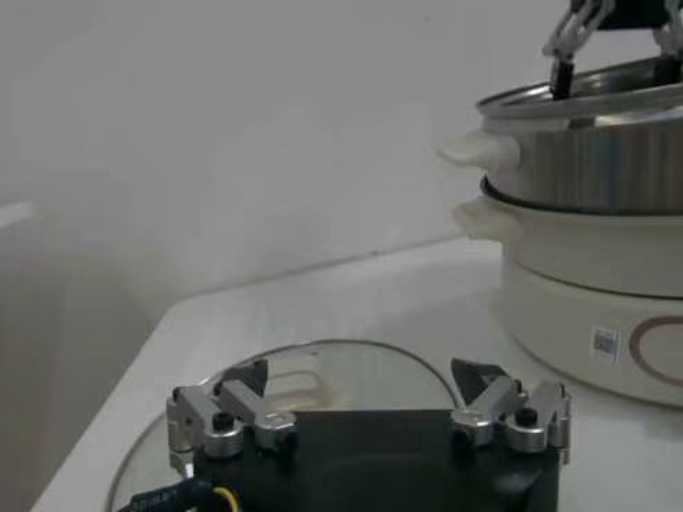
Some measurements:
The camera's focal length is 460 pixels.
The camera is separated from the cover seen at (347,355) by 0.47 meters.
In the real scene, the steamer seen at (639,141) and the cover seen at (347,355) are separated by 0.31 meters, point to point.
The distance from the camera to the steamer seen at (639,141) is 0.26 meters.
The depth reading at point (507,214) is 0.36 meters.
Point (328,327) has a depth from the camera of 0.54 meters.
